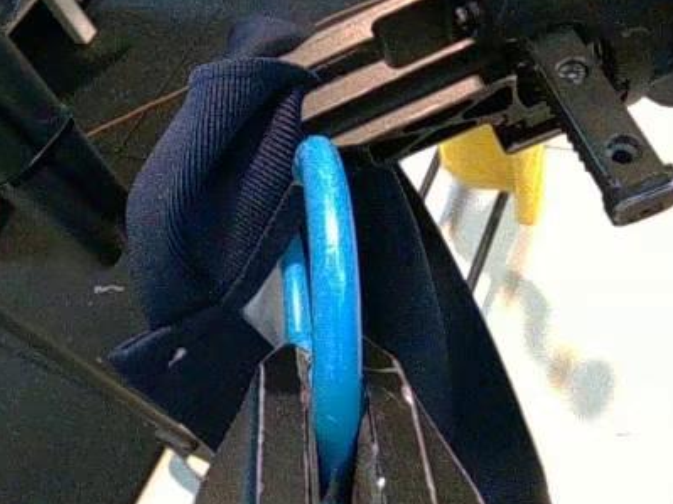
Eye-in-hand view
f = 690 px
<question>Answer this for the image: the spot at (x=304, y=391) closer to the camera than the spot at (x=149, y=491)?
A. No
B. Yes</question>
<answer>B.</answer>
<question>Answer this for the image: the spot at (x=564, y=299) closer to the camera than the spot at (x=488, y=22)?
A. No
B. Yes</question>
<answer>A.</answer>
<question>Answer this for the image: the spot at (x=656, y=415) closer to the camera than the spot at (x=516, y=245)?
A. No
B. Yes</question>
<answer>B.</answer>
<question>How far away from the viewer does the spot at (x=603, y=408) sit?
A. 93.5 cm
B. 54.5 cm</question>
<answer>A.</answer>
